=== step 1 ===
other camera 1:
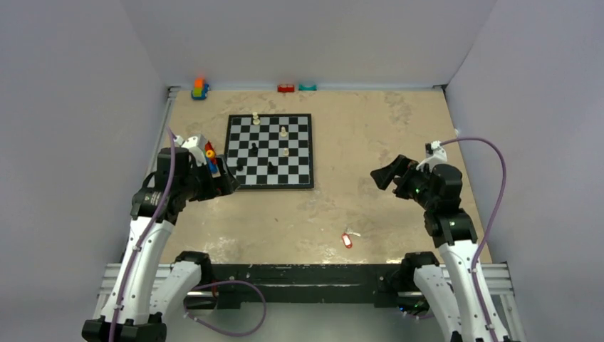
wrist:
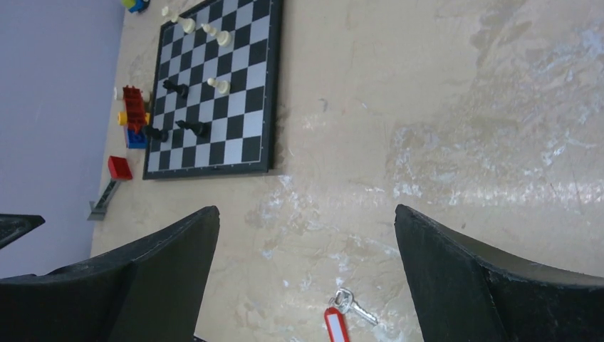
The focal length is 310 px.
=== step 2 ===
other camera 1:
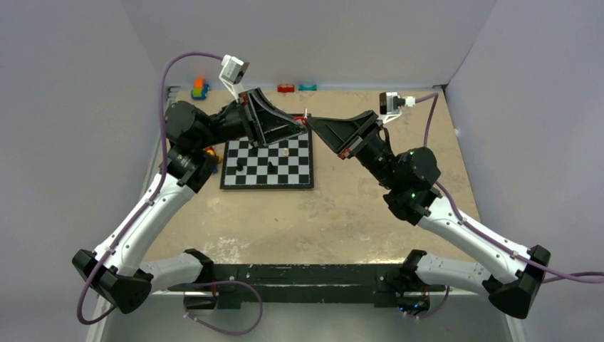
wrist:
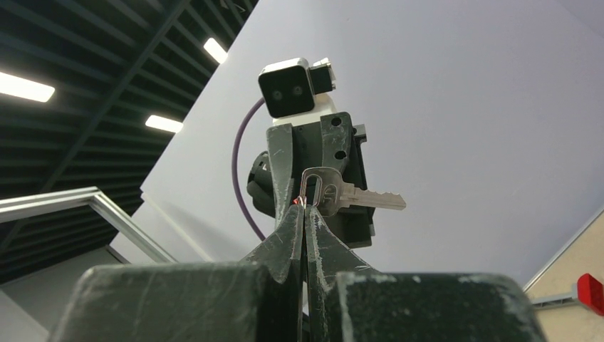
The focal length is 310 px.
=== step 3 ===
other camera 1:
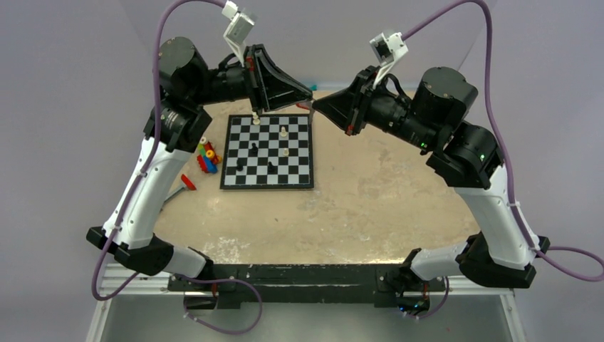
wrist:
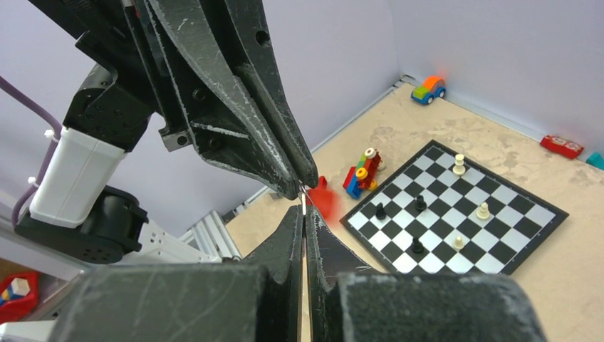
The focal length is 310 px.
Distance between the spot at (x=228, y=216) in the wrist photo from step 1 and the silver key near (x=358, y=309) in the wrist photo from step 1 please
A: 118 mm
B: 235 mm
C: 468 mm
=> B
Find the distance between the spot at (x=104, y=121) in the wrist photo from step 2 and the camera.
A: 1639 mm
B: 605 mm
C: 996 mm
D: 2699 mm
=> D
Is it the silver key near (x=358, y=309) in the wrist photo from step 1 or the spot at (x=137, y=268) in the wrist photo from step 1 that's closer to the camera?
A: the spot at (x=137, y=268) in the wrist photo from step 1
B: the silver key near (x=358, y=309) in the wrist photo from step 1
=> A
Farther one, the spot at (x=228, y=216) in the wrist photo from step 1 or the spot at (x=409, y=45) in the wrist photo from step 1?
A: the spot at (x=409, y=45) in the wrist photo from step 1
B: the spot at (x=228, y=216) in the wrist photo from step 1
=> B
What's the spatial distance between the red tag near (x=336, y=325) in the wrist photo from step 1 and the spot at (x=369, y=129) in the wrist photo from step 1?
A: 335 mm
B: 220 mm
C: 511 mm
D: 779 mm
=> B
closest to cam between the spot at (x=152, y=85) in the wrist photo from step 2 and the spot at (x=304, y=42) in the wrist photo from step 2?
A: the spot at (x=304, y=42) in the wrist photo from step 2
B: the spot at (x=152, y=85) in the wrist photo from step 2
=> A
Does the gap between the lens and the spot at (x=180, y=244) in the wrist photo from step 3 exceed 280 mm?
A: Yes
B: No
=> A
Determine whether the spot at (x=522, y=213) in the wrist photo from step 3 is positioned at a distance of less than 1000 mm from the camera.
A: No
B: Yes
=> B
